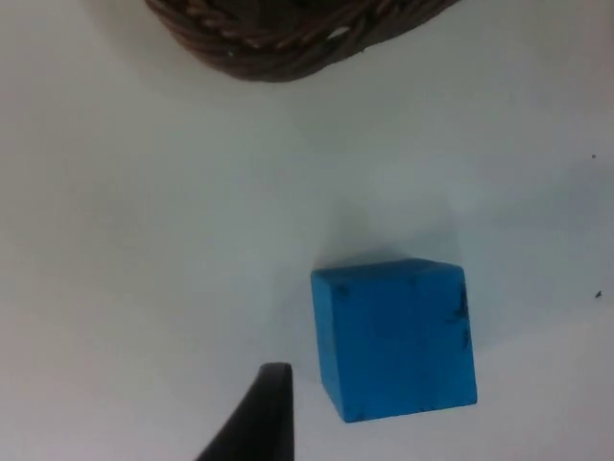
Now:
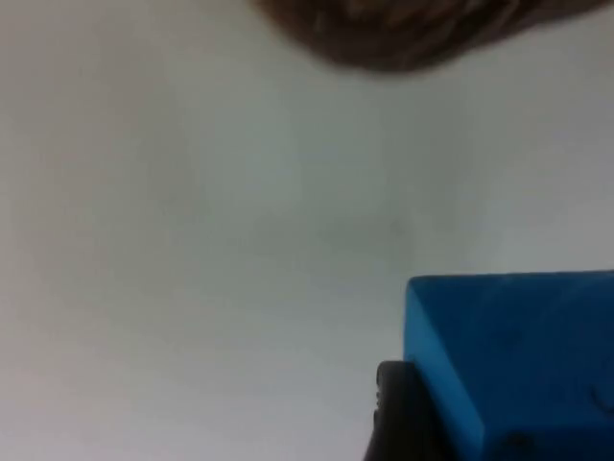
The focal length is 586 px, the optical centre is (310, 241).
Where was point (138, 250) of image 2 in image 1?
[121, 224]
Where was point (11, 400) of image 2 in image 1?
[29, 360]
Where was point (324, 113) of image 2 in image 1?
[260, 97]
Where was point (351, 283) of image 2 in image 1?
[300, 234]
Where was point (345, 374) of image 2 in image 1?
[304, 310]
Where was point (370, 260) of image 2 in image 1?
[314, 214]
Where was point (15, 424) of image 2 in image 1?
[35, 379]
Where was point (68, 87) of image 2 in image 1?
[50, 98]
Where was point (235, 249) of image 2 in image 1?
[201, 215]
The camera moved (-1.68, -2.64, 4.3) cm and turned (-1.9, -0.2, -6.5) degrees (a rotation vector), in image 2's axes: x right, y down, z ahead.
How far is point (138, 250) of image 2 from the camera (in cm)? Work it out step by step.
Match in image 1: (121, 224)
Lens distortion: small
Without the rotation = (121, 224) rotated by (1.9, 0.2, 6.5) degrees = (127, 183)
Parallax in y = 183 − 250 = -67 px
Pixels from centre = 183 − 241 = -58 px
Depth = (focal length × move down − pixels from centre × move ahead) / parallax = (586 × (-2.64) − (-58) × 4.3) / (-67) = (-1547.04 − (-249.4)) / (-67) = -1297.64 / (-67) = 19.4 cm
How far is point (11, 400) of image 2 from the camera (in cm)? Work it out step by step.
Match in image 1: (29, 360)
Lens distortion: small
Without the rotation = (29, 360) rotated by (1.9, 0.2, 6.5) degrees = (22, 308)
Parallax in y = 308 − 400 = -92 px
Pixels from centre = 308 − 241 = 67 px
Depth = (focal length × move down − pixels from centre × move ahead) / parallax = (586 × (-2.64) − 67 × 4.3) / (-92) = (-1547.04 − 288.1) / (-92) = -1835.14 / (-92) = 19.9 cm
